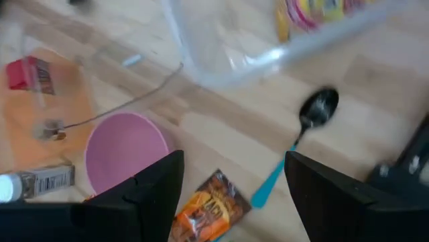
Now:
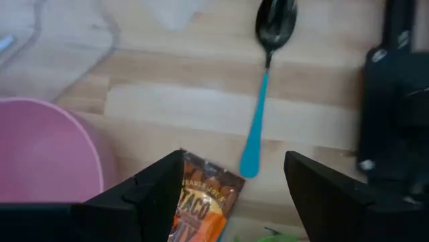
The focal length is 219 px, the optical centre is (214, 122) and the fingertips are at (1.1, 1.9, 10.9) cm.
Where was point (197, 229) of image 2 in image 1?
[210, 223]
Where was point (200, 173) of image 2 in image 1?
[225, 189]
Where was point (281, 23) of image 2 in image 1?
[319, 114]
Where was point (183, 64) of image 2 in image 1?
[241, 114]
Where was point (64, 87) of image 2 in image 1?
[160, 99]
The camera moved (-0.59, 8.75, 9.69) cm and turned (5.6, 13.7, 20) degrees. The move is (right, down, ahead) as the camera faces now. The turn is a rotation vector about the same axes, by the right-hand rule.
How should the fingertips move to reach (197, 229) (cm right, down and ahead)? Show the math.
Match in image 1: (210, 223)
Lens distortion: small
With the camera's turn undone = (210, 223) rotated by (-5.6, -13.7, -20) degrees = (198, 256)
Shift in y = 256 - 229 = 27 px
Pixels from centre = 256 - 122 = 134 px
Depth = (focal length · move down - pixels from centre · move ahead) / shift = (219 · 8.75 - 134 · 9.69) / 27 = (1916.25 - 1298.46) / 27 = 617.79 / 27 = 22.9 cm
Right of the camera = (x - centre x) · depth / focal length = (197 - 214) · 22.9 / 219 = -1.8 cm
Down from the camera = (y - centre y) · depth / focal length = (229 - 122) · 22.9 / 219 = 11.2 cm
From the fingertips = (right, down, depth) - fingertips = (-1.8, 11.2, 22.9) - (1.1, 1.9, 10.9) = (-2.9, 9.3, 12.0) cm
Between the fingers? no
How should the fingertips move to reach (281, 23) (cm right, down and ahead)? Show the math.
Match in image 1: (319, 114)
Lens distortion: small
With the camera's turn undone = (319, 114) rotated by (-5.6, -13.7, -20) degrees = (256, 111)
Shift in y = 111 - 23 = 88 px
Pixels from centre = 111 - 122 = -11 px
Depth = (focal length · move down - pixels from centre · move ahead) / shift = (219 · 8.75 - (-11) · 9.69) / 88 = (1916.25 - (-106.59)) / 88 = 2022.84 / 88 = 23.0 cm
Right of the camera = (x - centre x) · depth / focal length = (281 - 214) · 23.0 / 219 = 7.0 cm
Down from the camera = (y - centre y) · depth / focal length = (23 - 122) · 23.0 / 219 = -10.4 cm
From the fingertips = (right, down, depth) - fingertips = (7.0, -10.4, 23.0) - (1.1, 1.9, 10.9) = (5.9, -12.3, 12.1) cm
Between the fingers? no
